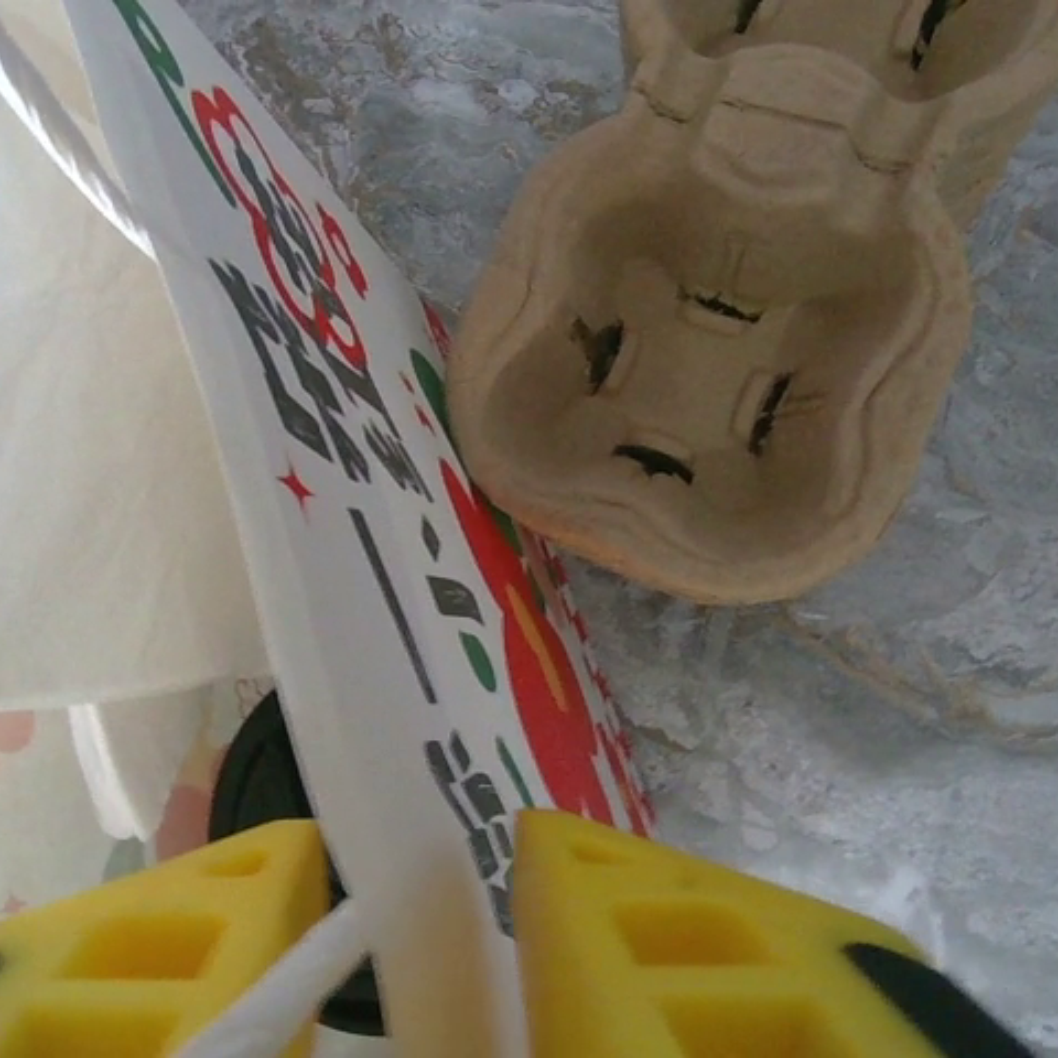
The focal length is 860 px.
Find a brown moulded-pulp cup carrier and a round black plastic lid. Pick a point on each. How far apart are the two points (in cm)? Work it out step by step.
Brown moulded-pulp cup carrier: at (717, 375), depth ≈ 23.0 cm
Round black plastic lid: at (272, 781), depth ≈ 21.4 cm
Difference in the image plane ≈ 15.6 cm
Depth difference = 23.0 - 21.4 = 1.6 cm
Straight-line distance = √(difference in the image plane² + depth difference²) = √(15.6² + 1.6²) = 15.7 cm
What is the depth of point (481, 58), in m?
0.371
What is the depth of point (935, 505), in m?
0.291
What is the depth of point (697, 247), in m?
0.217
